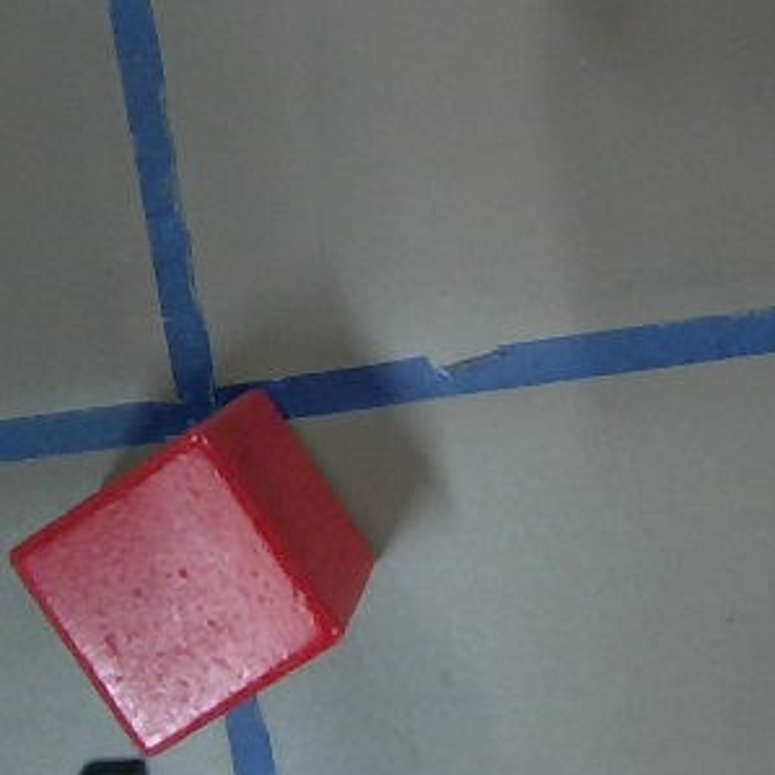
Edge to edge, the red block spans 0.063 metres.
